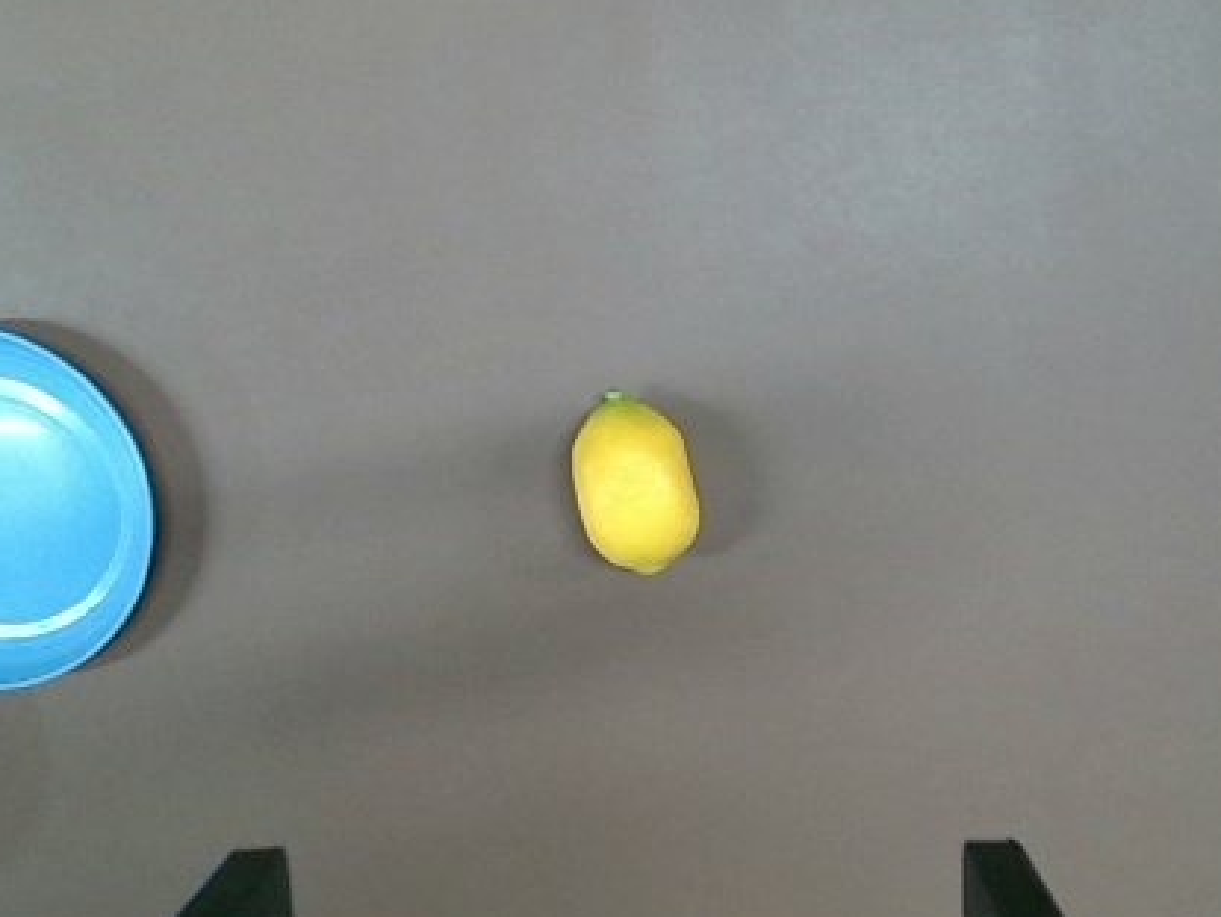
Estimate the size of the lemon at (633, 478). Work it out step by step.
Actual size: about 8.9 cm
Opposite edges: (618, 394), (651, 574)
Size in the image = sqrt((651 - 618)^2 + (574 - 394)^2) = 183 px
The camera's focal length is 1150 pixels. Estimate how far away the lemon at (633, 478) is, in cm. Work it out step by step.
Distance = focal length * actual size / size in the image = 1150 * 8.9 / 183 = 55.9 cm
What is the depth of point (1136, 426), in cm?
59.1
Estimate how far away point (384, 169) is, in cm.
58.7
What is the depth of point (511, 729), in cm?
62.8
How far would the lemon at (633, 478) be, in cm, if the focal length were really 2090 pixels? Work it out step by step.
Distance = focal length * actual size / size in the image = 2090 * 8.9 / 183 = 101.6 cm
